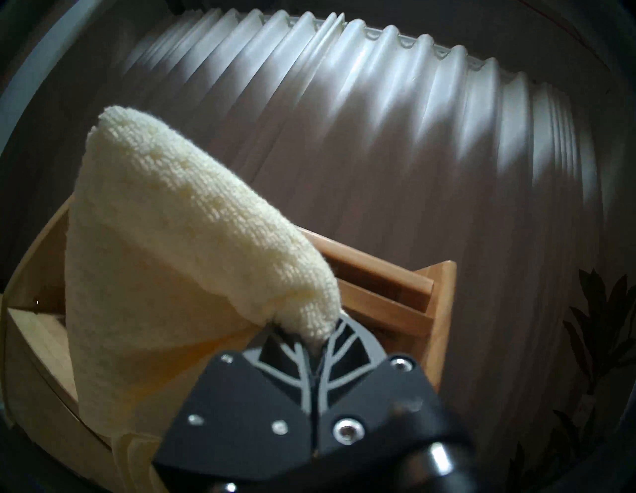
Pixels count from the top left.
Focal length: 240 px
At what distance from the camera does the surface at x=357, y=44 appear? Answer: ~1.41 metres.
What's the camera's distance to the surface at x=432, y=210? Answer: ~1.10 metres.
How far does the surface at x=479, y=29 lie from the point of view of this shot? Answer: ~1.27 metres.
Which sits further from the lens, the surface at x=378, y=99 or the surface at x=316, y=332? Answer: The surface at x=378, y=99.
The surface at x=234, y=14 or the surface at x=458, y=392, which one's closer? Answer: The surface at x=458, y=392.
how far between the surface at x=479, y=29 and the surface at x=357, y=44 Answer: ~0.89 metres.
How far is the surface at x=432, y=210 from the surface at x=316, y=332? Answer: ~1.16 metres.
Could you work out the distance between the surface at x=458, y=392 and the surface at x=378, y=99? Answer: ~1.50 metres.
